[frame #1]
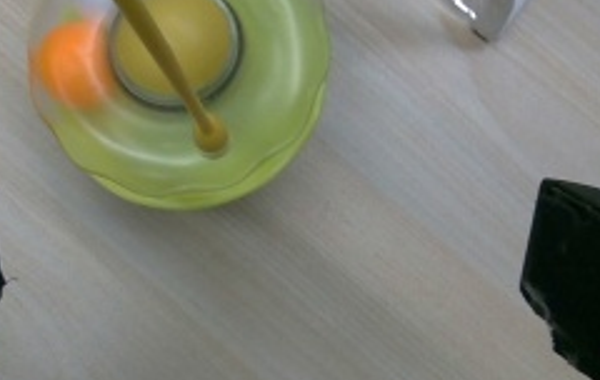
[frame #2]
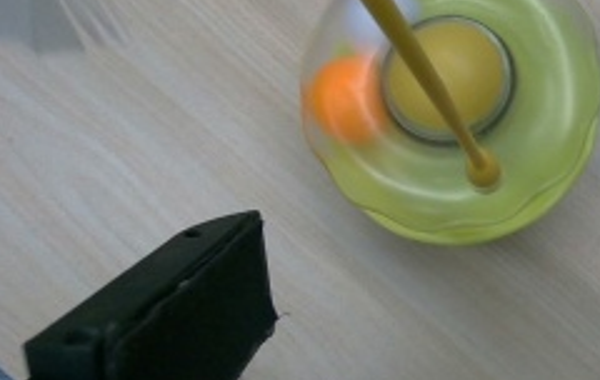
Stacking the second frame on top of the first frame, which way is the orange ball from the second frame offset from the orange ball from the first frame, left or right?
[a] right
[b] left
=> [a]
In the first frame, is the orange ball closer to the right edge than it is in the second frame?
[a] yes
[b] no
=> [b]
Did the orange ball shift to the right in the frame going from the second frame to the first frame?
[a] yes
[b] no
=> [b]
